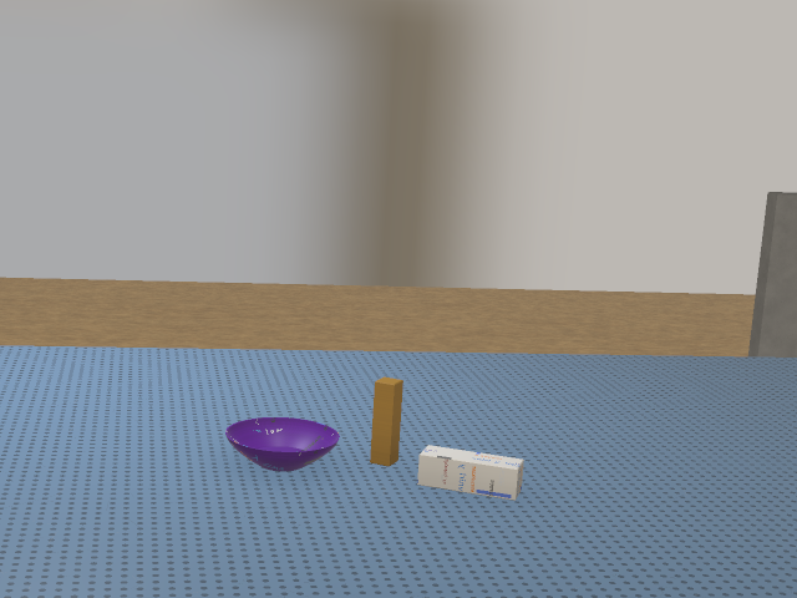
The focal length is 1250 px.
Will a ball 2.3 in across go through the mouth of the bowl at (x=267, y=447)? yes
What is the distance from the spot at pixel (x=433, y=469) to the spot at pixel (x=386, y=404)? 3.1 in
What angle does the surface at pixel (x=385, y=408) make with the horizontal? 90 degrees
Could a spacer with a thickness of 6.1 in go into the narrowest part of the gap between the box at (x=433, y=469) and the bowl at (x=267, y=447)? no
